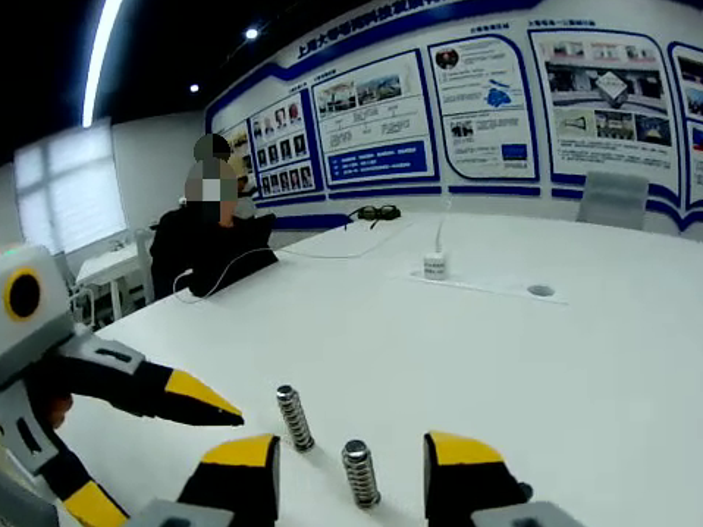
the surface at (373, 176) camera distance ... 264 centimeters
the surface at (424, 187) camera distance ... 236 centimeters
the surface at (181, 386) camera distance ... 14 centimeters
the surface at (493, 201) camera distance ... 202 centimeters
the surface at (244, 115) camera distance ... 348 centimeters
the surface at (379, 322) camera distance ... 38 centimeters
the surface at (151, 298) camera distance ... 114 centimeters
